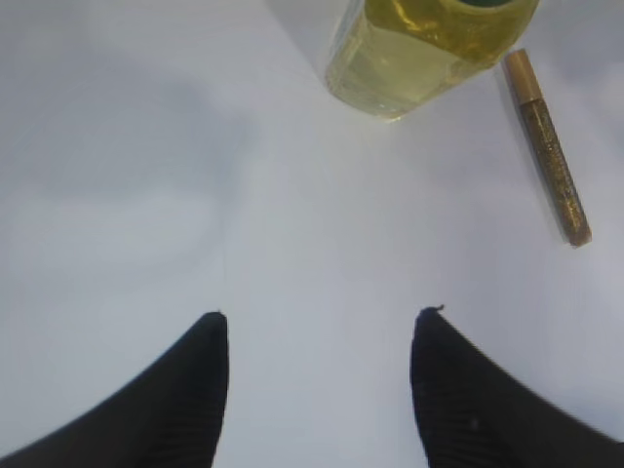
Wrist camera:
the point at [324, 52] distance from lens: 29 centimetres
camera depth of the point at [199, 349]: 10 centimetres
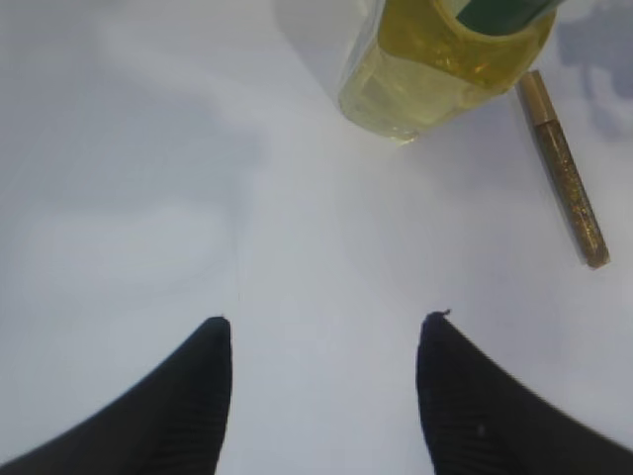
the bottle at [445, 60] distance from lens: 17 centimetres
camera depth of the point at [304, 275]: 29 centimetres
